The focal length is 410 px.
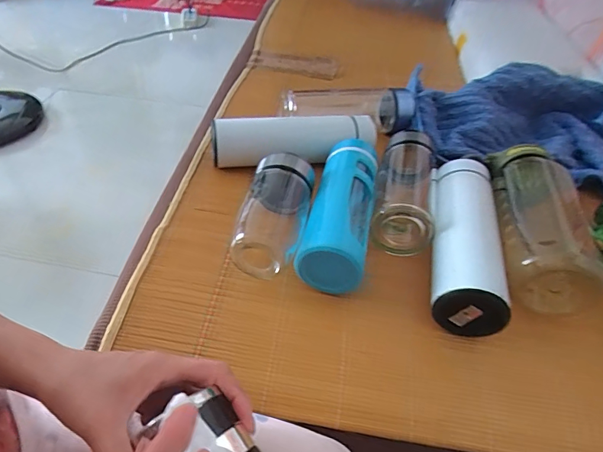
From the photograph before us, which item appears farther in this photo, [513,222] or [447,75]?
[447,75]

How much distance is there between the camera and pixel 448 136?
2.028ft

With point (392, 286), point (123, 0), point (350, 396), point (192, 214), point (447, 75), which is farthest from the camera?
point (123, 0)

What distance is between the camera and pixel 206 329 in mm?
375

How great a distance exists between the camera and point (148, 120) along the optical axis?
1.522 m

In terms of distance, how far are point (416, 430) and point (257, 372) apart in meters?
0.141

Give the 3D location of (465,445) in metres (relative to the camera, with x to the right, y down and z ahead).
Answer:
(0.133, 0.179, 0.342)

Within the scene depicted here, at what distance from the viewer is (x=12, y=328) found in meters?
0.274

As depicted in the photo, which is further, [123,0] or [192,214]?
[123,0]

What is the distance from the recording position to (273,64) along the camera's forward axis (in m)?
0.828

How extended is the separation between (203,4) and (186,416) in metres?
2.410

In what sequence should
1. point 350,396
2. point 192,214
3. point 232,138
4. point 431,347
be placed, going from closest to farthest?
point 350,396
point 431,347
point 192,214
point 232,138

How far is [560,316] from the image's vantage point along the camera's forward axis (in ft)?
1.347

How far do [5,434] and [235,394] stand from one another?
0.682 feet

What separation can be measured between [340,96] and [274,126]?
0.434 feet

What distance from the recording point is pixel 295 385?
1.159ft

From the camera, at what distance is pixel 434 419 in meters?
0.349

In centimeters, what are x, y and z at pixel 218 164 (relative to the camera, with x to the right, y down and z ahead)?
(-11.6, -8.5, 55.2)

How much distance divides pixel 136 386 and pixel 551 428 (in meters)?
0.335

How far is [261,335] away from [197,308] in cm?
7.0

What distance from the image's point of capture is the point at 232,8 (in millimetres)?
2141

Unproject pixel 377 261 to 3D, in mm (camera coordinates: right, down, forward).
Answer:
(85, 40, 466)

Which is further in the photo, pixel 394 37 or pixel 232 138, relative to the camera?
pixel 394 37
